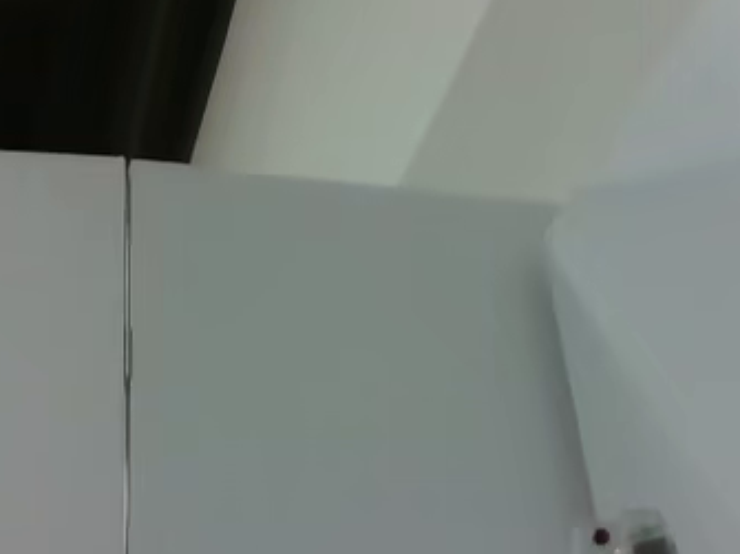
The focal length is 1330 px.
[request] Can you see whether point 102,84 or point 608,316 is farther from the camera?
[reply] Point 102,84
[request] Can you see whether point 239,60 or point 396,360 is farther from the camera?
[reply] Point 239,60
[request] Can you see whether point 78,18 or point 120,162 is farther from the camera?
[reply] Point 78,18
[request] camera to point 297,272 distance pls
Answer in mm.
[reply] Approx. 1094 millimeters
